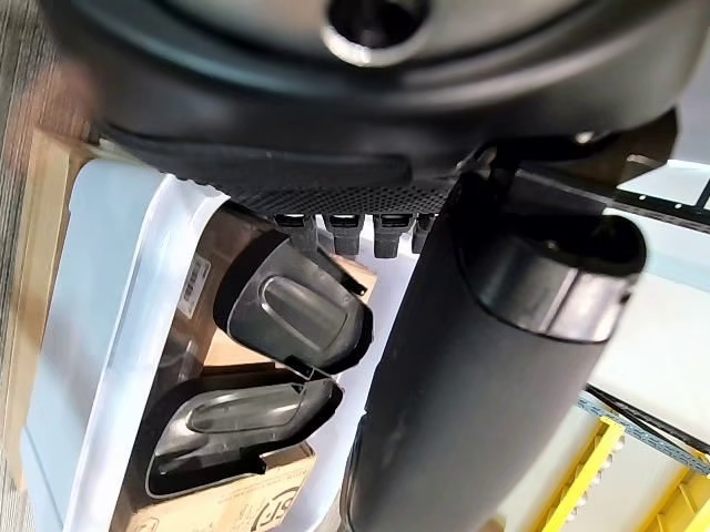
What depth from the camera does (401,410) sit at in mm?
72

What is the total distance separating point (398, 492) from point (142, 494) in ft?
1.28

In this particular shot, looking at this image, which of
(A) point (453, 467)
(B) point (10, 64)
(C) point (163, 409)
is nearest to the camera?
(A) point (453, 467)

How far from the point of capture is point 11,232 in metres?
0.49

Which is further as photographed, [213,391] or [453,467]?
[213,391]

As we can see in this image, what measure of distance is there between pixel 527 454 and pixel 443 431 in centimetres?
1.7

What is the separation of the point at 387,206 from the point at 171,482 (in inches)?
16.63

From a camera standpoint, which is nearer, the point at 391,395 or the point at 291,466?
the point at 391,395

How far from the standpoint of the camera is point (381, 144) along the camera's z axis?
0.179ft

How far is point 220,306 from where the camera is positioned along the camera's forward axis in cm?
33.2

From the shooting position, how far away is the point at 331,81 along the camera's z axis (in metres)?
0.05

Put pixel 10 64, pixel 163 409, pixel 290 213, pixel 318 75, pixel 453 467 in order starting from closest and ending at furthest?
pixel 318 75, pixel 453 467, pixel 290 213, pixel 163 409, pixel 10 64

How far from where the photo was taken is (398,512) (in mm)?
77

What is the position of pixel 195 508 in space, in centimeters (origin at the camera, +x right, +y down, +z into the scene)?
(-20.1, 26.1, 38.4)

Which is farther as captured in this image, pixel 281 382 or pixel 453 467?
pixel 281 382

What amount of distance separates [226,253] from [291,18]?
0.33m

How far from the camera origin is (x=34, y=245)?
0.45 metres

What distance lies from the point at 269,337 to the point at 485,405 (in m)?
0.35

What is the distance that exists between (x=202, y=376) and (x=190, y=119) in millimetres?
367

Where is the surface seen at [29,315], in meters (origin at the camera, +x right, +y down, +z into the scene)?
(-0.478, 0.050, 0.465)

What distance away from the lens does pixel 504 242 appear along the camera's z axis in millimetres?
53

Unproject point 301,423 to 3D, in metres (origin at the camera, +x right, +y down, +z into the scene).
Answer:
(-0.107, 0.219, 0.510)

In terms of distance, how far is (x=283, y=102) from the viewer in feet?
0.16
